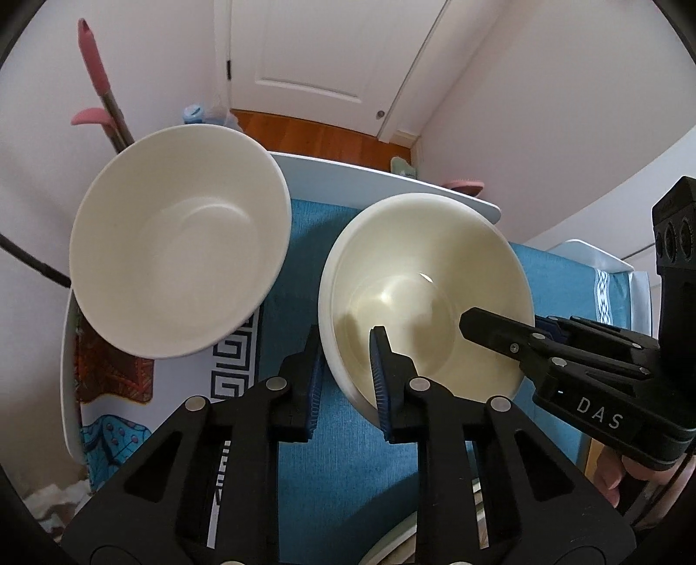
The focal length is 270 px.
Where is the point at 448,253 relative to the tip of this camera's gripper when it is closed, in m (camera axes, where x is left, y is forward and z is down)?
(-0.062, 0.022, -0.049)

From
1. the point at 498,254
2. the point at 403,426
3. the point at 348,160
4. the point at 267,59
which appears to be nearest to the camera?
the point at 403,426

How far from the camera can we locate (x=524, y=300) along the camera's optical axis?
13.0cm

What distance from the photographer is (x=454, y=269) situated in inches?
6.14

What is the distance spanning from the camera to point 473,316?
140mm

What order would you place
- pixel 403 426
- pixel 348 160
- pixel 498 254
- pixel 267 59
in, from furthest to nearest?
pixel 348 160 → pixel 267 59 → pixel 498 254 → pixel 403 426

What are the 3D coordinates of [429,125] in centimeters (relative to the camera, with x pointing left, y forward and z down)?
(-37.6, 103.0, -69.3)

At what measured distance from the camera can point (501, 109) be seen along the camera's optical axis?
0.553 metres

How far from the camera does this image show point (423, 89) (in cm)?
87.5

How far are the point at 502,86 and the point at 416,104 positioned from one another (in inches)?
19.45

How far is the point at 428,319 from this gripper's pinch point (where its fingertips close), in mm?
56

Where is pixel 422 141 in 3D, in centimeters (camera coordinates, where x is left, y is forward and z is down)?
(-35.4, 109.9, -63.5)

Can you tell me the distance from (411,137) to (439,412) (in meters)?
1.337

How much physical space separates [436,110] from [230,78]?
924 millimetres

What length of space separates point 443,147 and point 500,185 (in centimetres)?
41.0

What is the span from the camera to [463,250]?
0.148m

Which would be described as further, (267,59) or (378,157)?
(378,157)

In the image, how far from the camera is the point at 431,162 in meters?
1.011

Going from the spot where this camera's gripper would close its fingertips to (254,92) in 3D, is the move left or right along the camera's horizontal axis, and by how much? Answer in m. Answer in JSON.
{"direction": "left", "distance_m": 0.416}

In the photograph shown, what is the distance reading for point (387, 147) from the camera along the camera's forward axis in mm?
1233

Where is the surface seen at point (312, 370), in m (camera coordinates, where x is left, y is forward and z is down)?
(0.012, 0.088, 0.033)

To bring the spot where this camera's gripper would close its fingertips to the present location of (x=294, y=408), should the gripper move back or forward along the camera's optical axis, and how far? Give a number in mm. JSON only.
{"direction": "back", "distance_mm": 59}

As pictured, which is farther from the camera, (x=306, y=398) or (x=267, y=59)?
(x=267, y=59)

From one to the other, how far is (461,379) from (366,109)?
3.975ft

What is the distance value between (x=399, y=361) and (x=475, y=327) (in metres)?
0.072

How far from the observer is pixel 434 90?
0.868m

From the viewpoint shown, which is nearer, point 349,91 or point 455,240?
point 455,240
